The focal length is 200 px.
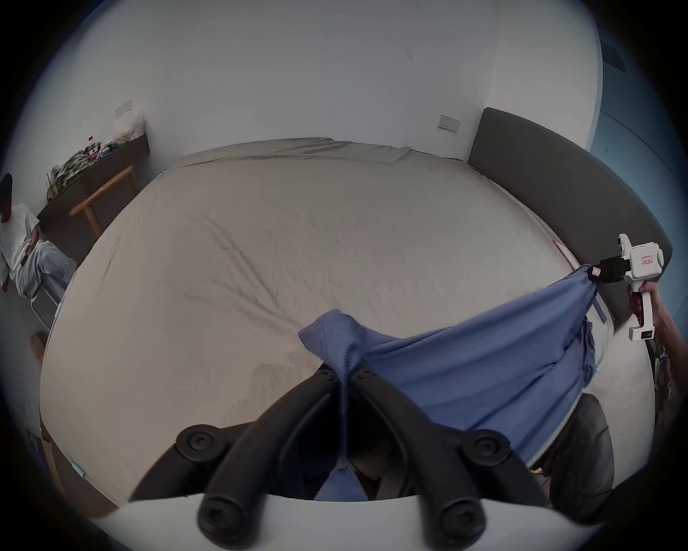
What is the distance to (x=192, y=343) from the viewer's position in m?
0.220

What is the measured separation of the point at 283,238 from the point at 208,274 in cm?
15.8

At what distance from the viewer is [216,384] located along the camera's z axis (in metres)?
0.194

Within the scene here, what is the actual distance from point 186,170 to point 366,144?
0.988 meters

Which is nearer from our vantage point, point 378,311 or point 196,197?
point 378,311

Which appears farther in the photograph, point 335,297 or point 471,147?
point 471,147

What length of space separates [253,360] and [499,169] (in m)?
1.554

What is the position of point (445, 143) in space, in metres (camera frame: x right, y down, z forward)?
(0.726, -0.953, 1.144)

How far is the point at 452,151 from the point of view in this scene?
1.197m

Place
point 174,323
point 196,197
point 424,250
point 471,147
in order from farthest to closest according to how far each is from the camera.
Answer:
point 471,147
point 196,197
point 424,250
point 174,323

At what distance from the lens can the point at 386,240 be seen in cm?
40.8

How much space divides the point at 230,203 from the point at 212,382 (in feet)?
1.446

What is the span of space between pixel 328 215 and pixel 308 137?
2.992 ft

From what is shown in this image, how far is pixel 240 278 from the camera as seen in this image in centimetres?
30.4

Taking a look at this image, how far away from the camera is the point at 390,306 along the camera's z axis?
0.984 ft

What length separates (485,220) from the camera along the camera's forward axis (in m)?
0.562

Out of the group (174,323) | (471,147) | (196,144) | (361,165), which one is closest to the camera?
(174,323)

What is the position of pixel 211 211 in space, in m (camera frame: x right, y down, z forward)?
(-0.340, -0.165, 0.433)

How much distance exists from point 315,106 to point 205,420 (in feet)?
4.393

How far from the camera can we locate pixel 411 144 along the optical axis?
1144mm

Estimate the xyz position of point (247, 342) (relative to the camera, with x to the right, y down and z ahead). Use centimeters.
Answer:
(-12.7, 8.6, 23.7)

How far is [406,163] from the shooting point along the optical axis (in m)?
0.857

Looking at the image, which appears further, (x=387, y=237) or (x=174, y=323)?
(x=387, y=237)
